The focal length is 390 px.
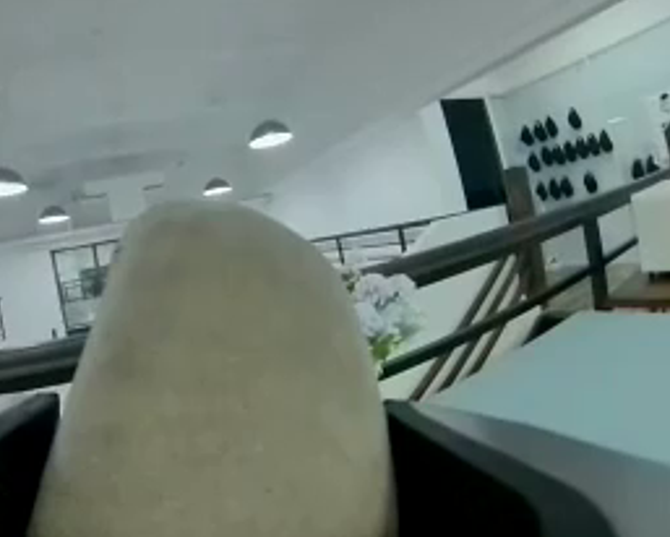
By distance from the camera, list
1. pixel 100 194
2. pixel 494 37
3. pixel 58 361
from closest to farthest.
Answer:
pixel 58 361, pixel 494 37, pixel 100 194

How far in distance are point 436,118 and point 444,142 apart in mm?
295

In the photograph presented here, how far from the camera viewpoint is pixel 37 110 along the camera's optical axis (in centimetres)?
386.3

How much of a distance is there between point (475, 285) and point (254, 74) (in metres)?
3.932

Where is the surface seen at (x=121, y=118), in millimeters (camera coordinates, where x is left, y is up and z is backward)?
(3079, 2204, -4915)

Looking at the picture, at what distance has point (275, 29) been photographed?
4170mm

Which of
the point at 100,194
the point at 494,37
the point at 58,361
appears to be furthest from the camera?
the point at 100,194

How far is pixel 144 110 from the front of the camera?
4.970 m

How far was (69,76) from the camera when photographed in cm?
356.1

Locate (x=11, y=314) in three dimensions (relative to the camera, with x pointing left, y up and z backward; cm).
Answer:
(609.9, -108.8, -596.5)

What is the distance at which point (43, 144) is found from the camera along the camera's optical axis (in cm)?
451.6

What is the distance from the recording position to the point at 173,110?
5258 mm

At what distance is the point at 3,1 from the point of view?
2.115 meters

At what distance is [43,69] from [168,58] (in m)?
1.515

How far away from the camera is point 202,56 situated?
4.216 meters

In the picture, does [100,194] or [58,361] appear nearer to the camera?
[58,361]

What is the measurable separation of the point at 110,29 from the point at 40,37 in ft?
2.466

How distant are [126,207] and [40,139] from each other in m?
1.954

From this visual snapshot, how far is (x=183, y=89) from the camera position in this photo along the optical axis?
15.768ft

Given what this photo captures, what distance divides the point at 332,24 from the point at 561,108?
309.4 cm

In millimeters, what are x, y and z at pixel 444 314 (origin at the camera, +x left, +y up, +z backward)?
(-917, -383, -3400)
